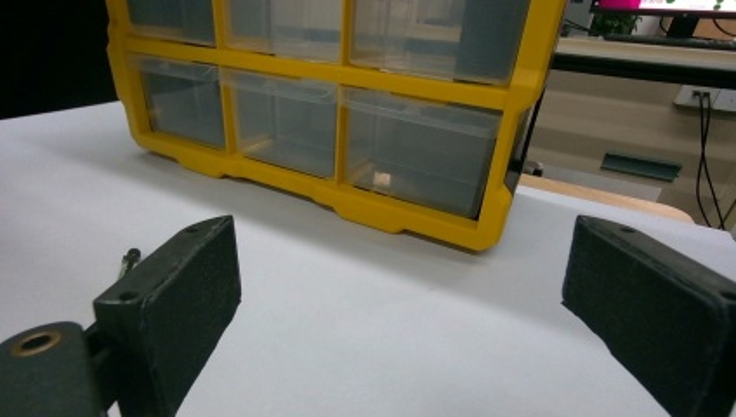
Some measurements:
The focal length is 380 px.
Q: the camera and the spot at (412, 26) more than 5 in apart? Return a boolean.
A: true
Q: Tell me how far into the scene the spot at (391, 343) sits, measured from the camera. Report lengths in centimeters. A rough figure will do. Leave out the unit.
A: 20
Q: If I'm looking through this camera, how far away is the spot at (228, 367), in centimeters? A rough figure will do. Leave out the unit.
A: 18
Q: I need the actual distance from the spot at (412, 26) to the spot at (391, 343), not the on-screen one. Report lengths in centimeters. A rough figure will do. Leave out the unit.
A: 20
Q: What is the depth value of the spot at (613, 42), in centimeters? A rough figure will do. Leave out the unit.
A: 119
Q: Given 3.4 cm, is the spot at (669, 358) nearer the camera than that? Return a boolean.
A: false
